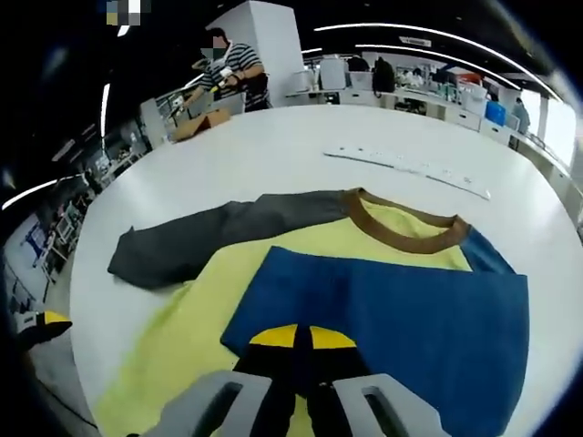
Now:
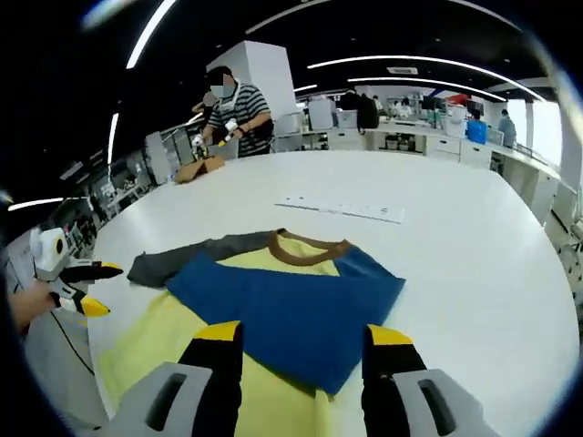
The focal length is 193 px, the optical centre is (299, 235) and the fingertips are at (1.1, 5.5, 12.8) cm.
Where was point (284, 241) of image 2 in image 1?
[376, 210]
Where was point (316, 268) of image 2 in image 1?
[442, 258]
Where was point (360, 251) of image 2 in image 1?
[478, 233]
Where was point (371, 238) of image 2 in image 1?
[470, 214]
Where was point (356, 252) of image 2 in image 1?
[475, 235]
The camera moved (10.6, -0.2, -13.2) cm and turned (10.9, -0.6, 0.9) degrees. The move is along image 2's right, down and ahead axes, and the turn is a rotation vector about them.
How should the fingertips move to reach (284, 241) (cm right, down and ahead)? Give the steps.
Match in image 1: (376, 210)
Lens distortion: small
With the camera's turn undone = (376, 210) rotated by (-10.9, 0.6, -0.9) degrees = (378, 246)
Shift in x = 378 - 284 = 94 px
Pixels from centre = 378 - 299 = 79 px
Depth = (focal length × move right - pixels from centre × move ahead) / shift = (193 × 10.6 - 79 × (-13.2)) / 94 = (2045.8 - (-1042.8)) / 94 = 3088.6 / 94 = 32.9 cm
Right of the camera = (x - centre x) × depth / focal length = (284 - 299) × 32.9 / 193 = -2.6 cm
Down from the camera = (y - centre y) × depth / focal length = (241 - 235) × 32.9 / 193 = 1.0 cm
From the fingertips = (right, down, depth) - fingertips = (-2.6, 1.0, 32.9) - (1.1, 5.5, 12.8) = (-3.7, -4.5, 20.1) cm
Is that point where the fingertips would close? no
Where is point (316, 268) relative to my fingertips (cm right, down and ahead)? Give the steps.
Match in image 1: (442, 258)
Lens distortion: too large to triangulate
Estimated depth ≈ 26.0 cm
Right of the camera = (x - centre x) × depth / focal length = (316 - 299) × 26.0 / 193 = 2.3 cm
Down from the camera = (y - centre y) × depth / focal length = (268 - 235) × 26.0 / 193 = 4.4 cm
From the fingertips = (right, down, depth) - fingertips = (2.3, 4.4, 26.0) - (1.1, 5.5, 12.8) = (1.2, -1.1, 13.2) cm
Is that point where the fingertips would close? no
